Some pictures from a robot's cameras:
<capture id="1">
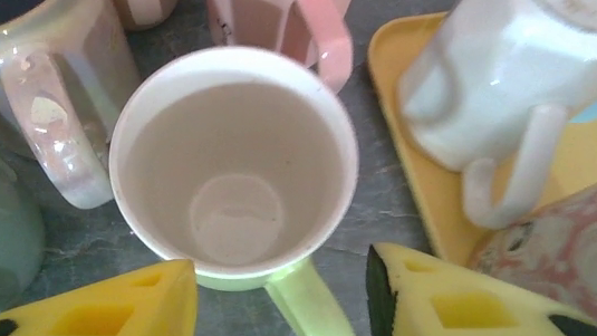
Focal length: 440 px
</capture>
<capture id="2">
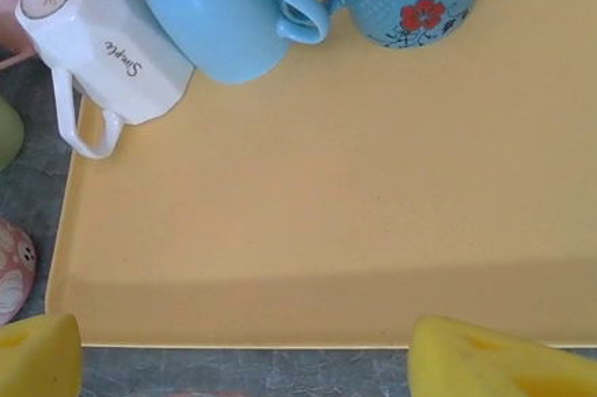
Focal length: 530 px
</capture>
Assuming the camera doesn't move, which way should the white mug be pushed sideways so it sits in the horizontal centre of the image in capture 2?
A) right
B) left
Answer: A
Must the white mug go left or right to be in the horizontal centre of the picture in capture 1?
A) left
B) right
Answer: A
